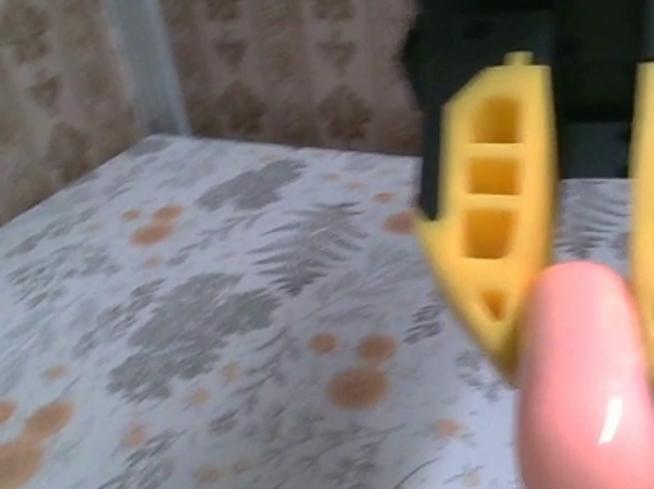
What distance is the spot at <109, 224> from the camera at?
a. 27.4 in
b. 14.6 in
a. 27.4 in

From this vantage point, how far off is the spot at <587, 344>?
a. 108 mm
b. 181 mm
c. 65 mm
a. 108 mm

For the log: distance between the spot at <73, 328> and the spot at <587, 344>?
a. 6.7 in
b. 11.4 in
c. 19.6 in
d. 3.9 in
c. 19.6 in

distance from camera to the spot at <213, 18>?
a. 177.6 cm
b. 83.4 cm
b. 83.4 cm

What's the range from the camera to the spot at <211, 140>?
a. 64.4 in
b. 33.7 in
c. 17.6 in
b. 33.7 in

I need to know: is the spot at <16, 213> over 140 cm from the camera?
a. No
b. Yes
a. No

